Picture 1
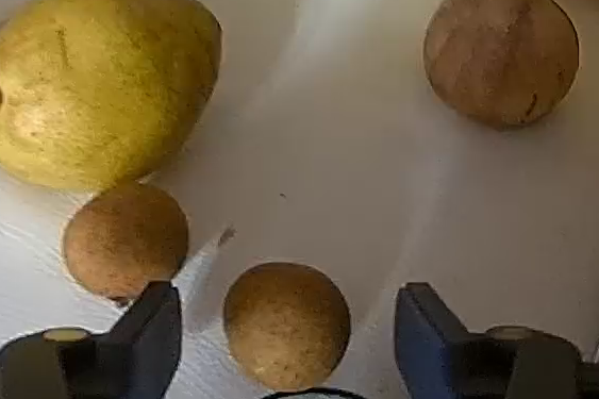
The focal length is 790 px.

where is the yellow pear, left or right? left
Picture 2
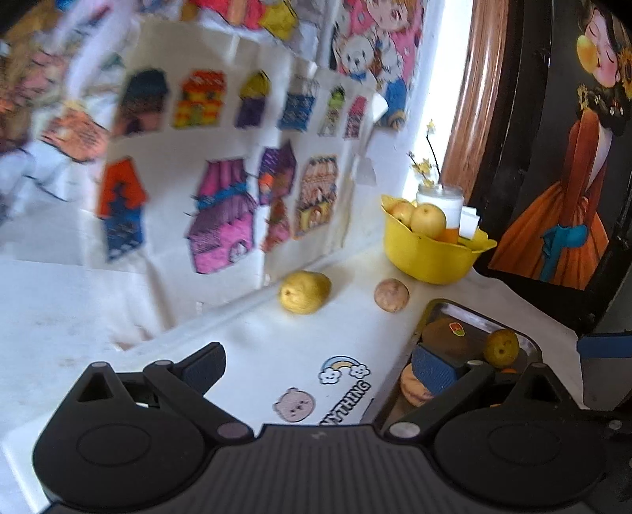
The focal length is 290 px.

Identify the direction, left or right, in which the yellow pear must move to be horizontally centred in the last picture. left
